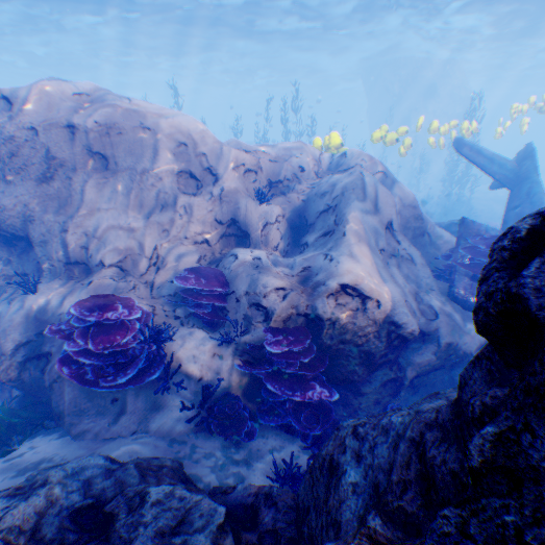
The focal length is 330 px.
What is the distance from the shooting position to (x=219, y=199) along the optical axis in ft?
23.8

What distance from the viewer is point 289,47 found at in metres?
33.0

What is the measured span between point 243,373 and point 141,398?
1549 millimetres

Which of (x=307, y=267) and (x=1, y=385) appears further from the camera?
(x=1, y=385)

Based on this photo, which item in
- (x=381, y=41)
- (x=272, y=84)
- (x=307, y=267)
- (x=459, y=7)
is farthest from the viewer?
(x=272, y=84)

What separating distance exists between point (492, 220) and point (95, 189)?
28464mm

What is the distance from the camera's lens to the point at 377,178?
356 inches

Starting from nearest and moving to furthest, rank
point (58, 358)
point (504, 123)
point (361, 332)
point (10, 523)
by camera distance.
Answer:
point (10, 523)
point (58, 358)
point (361, 332)
point (504, 123)

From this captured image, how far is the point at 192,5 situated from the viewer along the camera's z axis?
2268cm

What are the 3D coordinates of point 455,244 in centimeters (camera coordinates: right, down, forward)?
(445, -66, 842)

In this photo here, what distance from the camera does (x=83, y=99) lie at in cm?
748

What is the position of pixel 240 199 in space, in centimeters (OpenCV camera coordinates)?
(-71, -154, 720)

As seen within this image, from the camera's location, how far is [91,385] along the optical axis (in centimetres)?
411

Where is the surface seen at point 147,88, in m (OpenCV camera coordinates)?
(-20.61, -29.99, 55.02)

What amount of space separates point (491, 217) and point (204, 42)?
2861 cm

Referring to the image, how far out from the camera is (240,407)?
4633mm

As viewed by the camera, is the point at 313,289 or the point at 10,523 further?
the point at 313,289

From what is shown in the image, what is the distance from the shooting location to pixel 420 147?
3865 cm

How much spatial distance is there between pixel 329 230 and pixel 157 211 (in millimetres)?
3649

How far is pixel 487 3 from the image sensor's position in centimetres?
2357

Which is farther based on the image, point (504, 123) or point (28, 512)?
point (504, 123)

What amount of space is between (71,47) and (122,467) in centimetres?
4059

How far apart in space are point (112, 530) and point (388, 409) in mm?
4811
